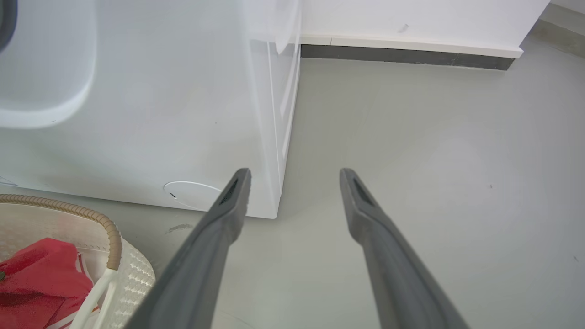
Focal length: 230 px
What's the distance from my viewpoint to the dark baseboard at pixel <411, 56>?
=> 72.3 centimetres
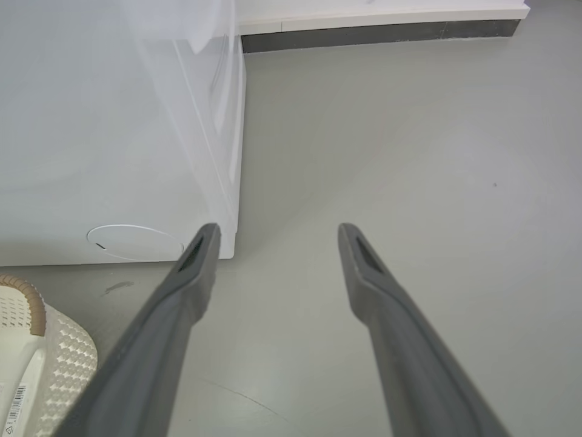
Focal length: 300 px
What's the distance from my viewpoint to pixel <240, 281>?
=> 44.6 centimetres
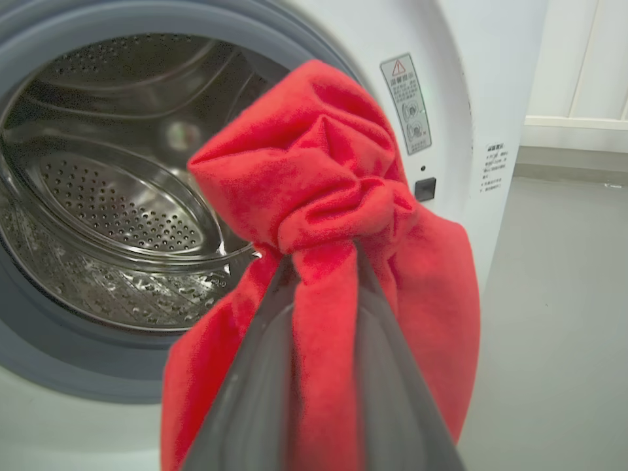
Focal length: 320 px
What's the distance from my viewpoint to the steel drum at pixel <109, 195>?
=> 59.0 centimetres
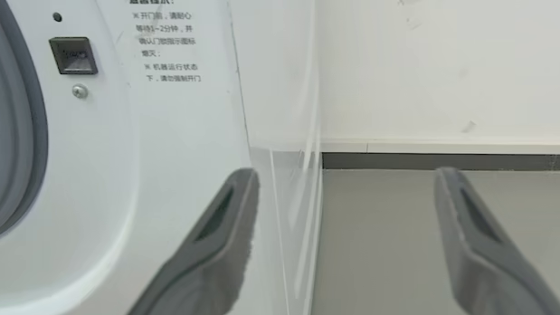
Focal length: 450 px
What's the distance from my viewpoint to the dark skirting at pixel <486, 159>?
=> 91.7 centimetres
